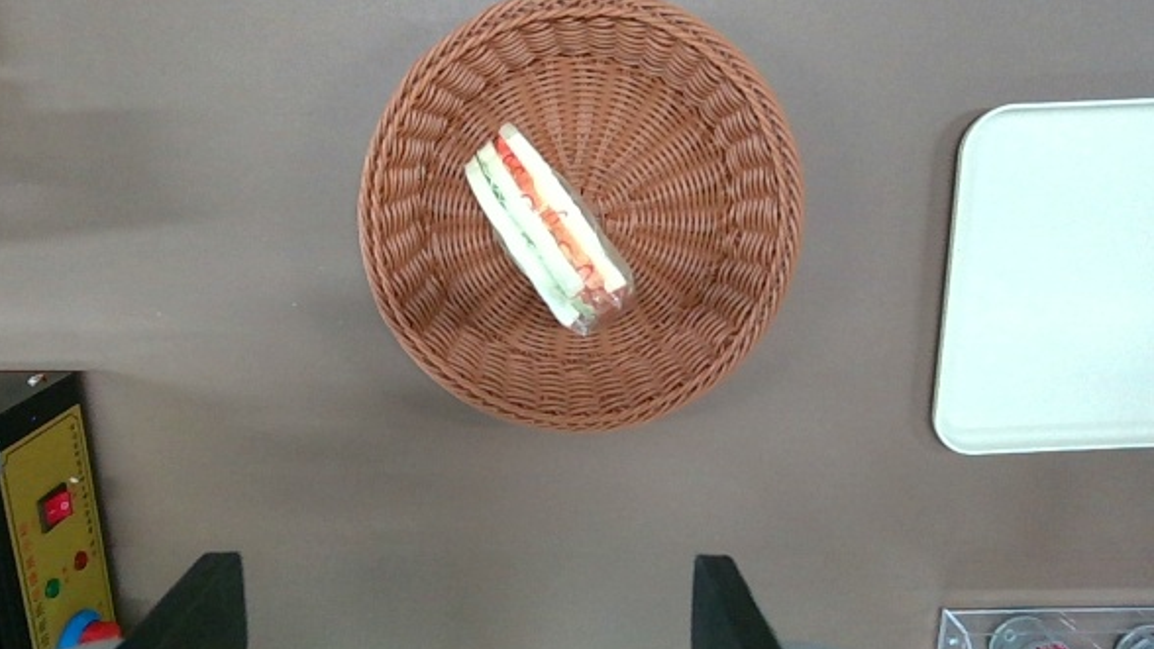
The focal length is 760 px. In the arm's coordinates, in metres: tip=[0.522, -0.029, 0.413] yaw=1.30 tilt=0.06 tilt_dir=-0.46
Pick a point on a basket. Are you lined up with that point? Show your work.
Basket: pixel (428, 195)
Going straight down, the gripper lands at: (517, 270)
Gap right in the picture ≈ -0.061 m
Gap up in the picture ≈ 0.055 m
Picture right, in the arm's axes = (cos(yaw), sin(yaw)) = (cos(1.30), sin(1.30)) = (0.267, 0.964)
Picture up, in the arm's axes = (-sin(yaw), cos(yaw)) = (-0.964, 0.267)
Move = gap right × picture right + gap up × picture up = -0.061 × (0.267, 0.964) + 0.055 × (-0.964, 0.267) = (-0.069, -0.044) m
New position = tip + move = (0.522, -0.029) + (-0.069, -0.044) = (0.453, -0.073) m
Length of the move = √((-0.069)² + (-0.044)²) = 0.082 m
Lined up (within 0.02 m)? 0.082 ≥ 0.02, so no
